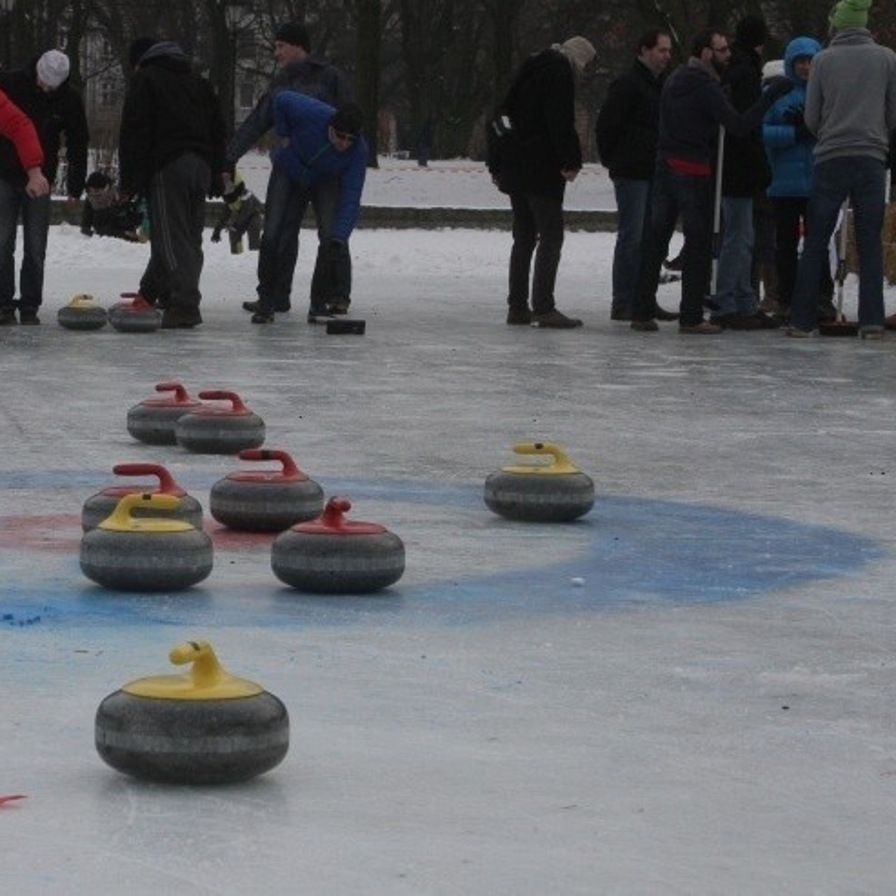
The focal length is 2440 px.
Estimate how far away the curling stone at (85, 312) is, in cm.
1432.0
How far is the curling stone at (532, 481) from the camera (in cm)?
667.2
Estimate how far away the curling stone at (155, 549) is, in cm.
532.0
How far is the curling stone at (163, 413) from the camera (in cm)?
844.5
